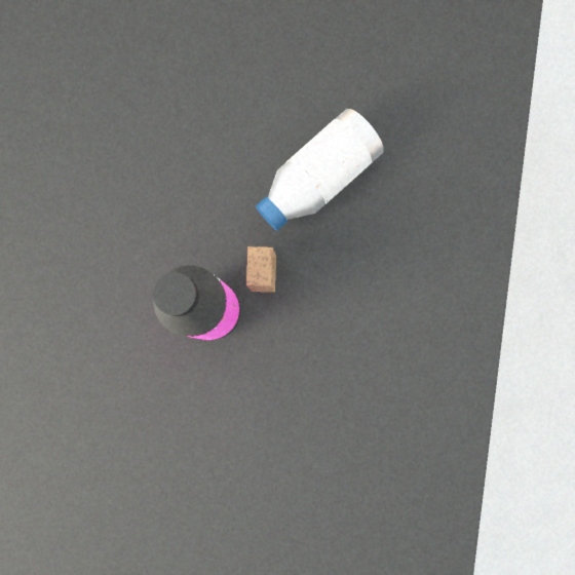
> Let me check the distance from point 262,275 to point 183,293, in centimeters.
11.6 centimeters
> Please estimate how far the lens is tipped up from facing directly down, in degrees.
7°
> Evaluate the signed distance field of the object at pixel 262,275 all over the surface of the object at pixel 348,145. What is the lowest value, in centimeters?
2.0 centimeters
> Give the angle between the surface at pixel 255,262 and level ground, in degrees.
0°
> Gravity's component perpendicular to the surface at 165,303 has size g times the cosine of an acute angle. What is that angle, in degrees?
0°
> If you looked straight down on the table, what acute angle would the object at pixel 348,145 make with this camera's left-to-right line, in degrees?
42°
